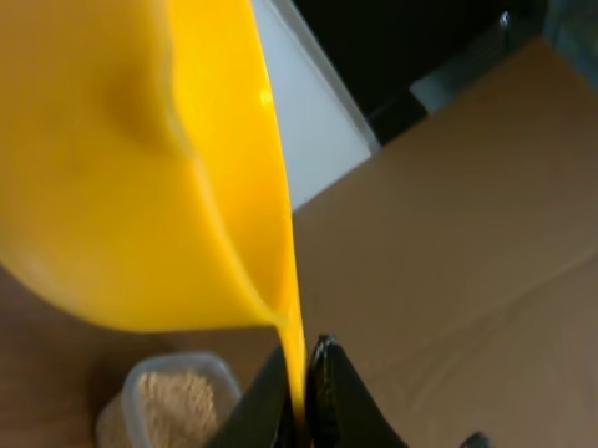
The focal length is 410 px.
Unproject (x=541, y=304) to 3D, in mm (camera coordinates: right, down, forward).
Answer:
(423, 140, 690)

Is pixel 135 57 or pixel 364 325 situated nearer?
pixel 135 57

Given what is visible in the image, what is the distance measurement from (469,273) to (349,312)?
0.262 meters

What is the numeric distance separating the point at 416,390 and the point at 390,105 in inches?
23.31

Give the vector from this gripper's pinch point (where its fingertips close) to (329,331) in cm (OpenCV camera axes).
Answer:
(6.6, 20.4, 79.8)

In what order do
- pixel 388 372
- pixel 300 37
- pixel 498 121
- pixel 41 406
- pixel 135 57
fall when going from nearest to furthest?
1. pixel 135 57
2. pixel 41 406
3. pixel 300 37
4. pixel 498 121
5. pixel 388 372

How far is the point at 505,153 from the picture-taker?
750mm

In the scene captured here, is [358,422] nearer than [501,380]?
Yes

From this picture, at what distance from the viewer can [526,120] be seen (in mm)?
741

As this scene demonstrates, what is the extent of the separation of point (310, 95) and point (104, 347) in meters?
0.479

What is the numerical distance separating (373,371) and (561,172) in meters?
0.523

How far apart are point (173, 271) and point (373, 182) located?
0.844 m

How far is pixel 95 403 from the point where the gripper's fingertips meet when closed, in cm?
40.3

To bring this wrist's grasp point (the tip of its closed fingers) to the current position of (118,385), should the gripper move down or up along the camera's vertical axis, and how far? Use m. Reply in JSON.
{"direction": "down", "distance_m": 0.143}

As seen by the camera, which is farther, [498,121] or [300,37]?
[498,121]

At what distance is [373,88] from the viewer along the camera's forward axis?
803 millimetres

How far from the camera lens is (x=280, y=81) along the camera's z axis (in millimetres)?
625

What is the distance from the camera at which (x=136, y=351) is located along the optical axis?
49.6cm

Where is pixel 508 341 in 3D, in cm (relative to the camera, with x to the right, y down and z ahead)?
(37.6, 21.1, 71.1)

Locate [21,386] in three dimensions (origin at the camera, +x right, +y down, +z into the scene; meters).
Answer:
(-0.243, 0.142, 0.358)

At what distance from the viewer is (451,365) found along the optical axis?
757mm

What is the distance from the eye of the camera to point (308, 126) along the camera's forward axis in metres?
0.734

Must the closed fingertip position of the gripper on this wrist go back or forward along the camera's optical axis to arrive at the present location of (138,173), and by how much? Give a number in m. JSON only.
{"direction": "back", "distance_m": 0.039}

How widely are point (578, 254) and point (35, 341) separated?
0.782 meters

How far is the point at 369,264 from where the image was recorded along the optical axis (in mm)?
865

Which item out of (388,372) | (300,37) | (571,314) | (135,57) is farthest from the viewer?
(388,372)

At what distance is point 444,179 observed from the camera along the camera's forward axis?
0.801 meters
